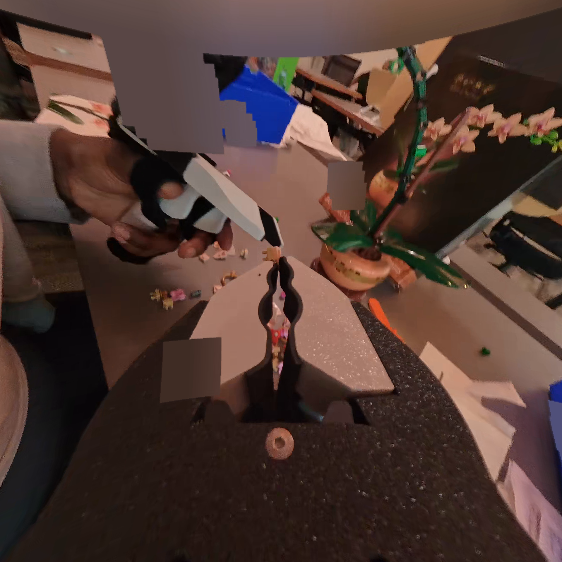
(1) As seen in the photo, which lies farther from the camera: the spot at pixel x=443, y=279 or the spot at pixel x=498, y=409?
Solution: the spot at pixel x=498, y=409
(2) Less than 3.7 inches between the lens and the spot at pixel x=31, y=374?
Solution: no
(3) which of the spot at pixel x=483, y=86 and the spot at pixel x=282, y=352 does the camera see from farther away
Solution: the spot at pixel x=483, y=86
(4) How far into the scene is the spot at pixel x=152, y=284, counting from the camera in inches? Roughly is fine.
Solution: 9 inches
